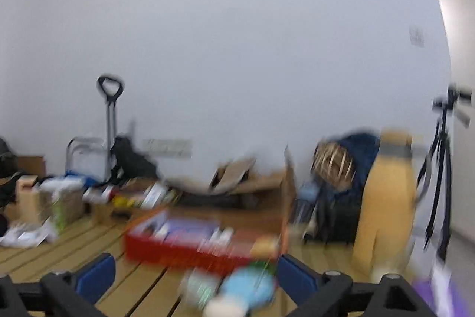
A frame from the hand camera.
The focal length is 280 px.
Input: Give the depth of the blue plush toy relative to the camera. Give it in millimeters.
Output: 419
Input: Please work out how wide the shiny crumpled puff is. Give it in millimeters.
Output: 57
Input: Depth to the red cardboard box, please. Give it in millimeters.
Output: 510
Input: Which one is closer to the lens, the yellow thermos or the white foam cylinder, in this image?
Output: white foam cylinder
